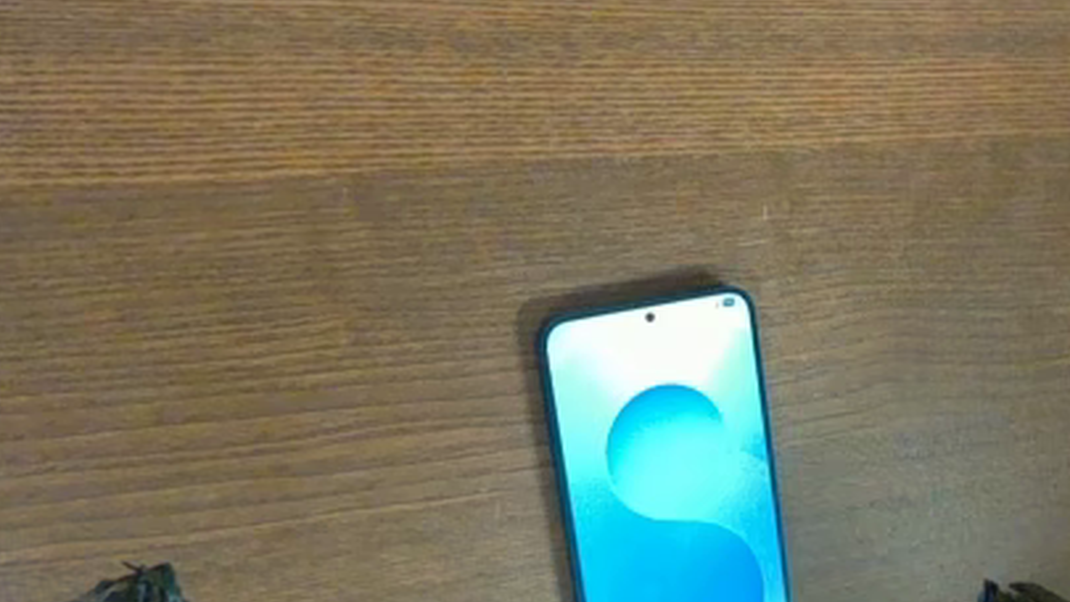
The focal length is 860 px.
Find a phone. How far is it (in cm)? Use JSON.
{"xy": [653, 365], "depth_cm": 28.4}
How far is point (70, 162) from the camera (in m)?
0.236
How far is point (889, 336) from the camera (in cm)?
32.4
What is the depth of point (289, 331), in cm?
25.6
